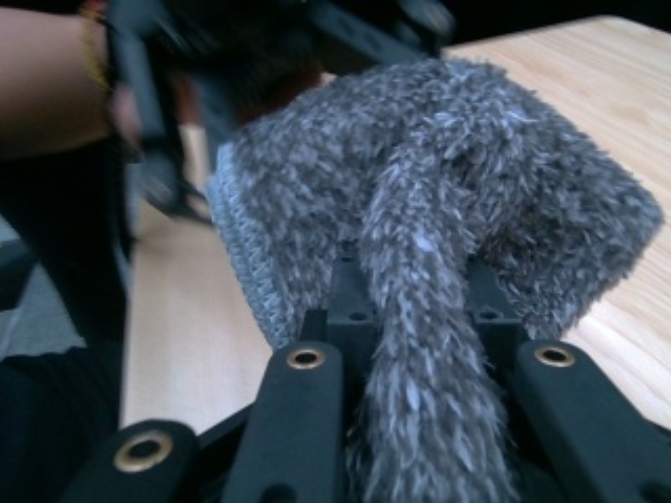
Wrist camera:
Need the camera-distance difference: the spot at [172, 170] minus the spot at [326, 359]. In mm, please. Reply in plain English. Compared with the spot at [326, 359], the spot at [172, 170] is farther from the lens by 70 mm.
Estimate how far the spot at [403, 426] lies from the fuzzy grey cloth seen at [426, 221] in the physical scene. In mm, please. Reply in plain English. Measured point to point, the fuzzy grey cloth seen at [426, 221] and the spot at [403, 426] are 37 mm apart.
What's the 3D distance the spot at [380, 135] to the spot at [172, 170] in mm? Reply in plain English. Measured point to point, the spot at [380, 135] and the spot at [172, 170] are 74 mm apart.
